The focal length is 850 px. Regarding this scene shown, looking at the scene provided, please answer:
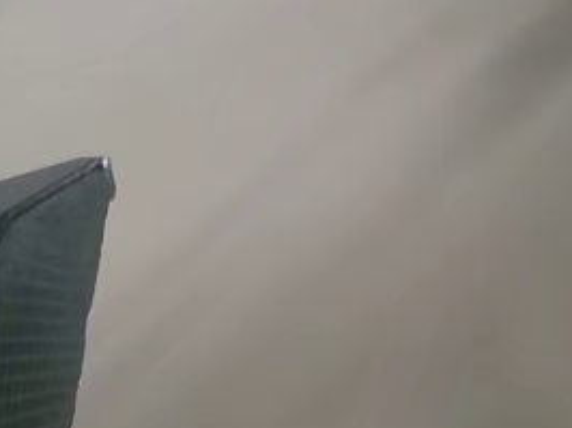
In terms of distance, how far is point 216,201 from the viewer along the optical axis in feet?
0.811

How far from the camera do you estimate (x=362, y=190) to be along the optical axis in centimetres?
23.6

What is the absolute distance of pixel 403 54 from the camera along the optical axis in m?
0.289

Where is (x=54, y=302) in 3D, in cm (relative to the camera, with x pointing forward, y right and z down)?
(8.4, -2.2, 0.8)

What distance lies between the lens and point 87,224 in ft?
0.310

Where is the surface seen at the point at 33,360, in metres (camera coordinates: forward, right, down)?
(0.079, -0.023, 0.013)

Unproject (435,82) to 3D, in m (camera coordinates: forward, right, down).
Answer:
(0.270, 0.048, -0.043)

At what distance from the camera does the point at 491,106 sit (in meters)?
0.252

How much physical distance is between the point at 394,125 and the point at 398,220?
0.044m

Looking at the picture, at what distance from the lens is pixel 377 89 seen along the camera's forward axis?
0.275 m

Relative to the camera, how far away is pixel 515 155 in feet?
0.760

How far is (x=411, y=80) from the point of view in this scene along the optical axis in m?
0.274

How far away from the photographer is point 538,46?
10.66 inches
